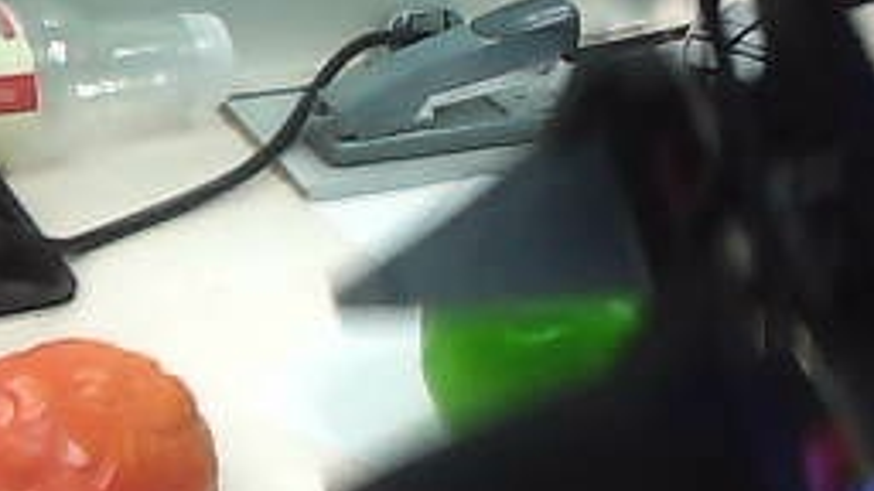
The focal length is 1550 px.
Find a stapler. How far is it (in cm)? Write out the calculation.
Pixel: (479, 86)
Edges: (433, 35), (456, 152)
Size in the image = √((456 − 433)² + (152 − 35)²) = 119 px
Physical size ≈ 5.0 cm
Depth = focal length × physical size ÷ size in the image = 1550 × 5.0 ÷ 119 = 65.1 cm
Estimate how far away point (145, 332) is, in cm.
53.0
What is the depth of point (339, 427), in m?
0.496
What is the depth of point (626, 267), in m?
0.333
